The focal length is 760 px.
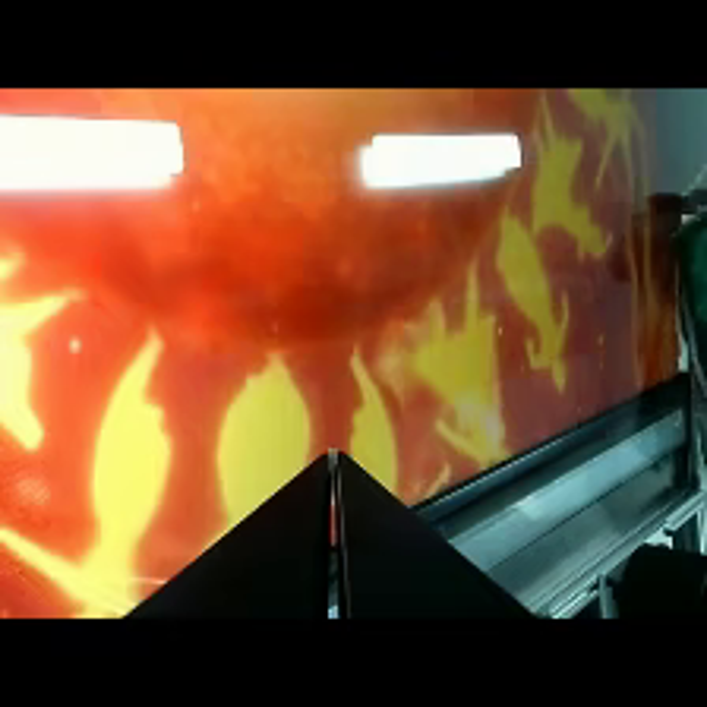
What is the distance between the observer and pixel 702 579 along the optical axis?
0.662 meters

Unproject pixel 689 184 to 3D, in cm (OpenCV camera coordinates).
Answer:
(40.0, -20.1, 84.3)

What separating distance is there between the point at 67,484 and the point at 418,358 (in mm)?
271

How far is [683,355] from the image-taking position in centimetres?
82.1

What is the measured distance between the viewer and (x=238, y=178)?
0.437m

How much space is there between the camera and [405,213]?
1.761 ft

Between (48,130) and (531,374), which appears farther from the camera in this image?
(531,374)

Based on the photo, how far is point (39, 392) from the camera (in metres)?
0.365

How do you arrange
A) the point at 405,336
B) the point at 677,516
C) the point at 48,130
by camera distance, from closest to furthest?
1. the point at 48,130
2. the point at 405,336
3. the point at 677,516

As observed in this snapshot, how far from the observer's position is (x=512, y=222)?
0.626 m

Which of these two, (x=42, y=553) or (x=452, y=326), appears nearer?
(x=42, y=553)

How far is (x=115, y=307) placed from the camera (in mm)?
389

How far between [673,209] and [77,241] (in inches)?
26.59

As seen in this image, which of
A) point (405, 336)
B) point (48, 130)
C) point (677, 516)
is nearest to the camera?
point (48, 130)

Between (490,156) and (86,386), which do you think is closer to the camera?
(86,386)

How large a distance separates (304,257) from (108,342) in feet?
0.465

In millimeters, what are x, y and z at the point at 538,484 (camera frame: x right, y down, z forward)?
(182, 105, 662)

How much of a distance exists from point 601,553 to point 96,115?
0.576 m

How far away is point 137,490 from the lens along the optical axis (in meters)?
0.402

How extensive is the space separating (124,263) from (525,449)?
0.397 meters

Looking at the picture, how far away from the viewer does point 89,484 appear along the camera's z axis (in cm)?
38.4

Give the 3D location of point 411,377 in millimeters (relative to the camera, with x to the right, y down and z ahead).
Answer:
(59, 9, 549)

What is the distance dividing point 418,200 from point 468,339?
11.9 cm
